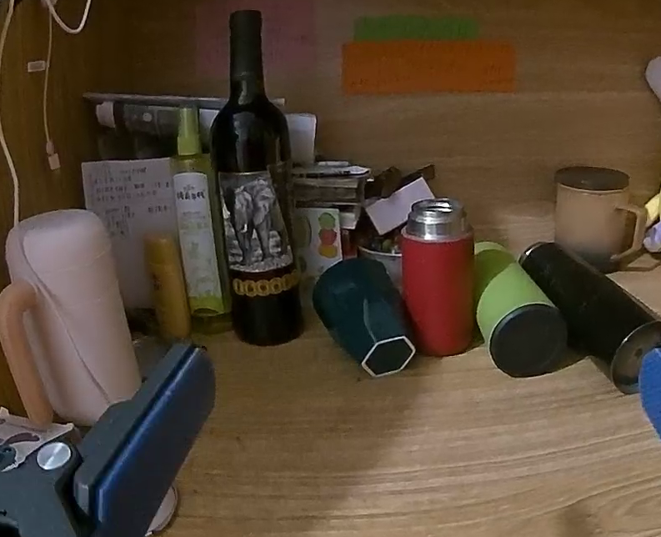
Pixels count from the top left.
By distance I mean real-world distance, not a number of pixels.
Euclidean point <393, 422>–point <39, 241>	273 mm
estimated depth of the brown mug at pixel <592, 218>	518 mm
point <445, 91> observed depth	565 mm
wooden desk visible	Yes
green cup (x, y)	<517, 318>
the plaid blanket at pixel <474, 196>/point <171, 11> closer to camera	Not visible
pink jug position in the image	<67, 305>
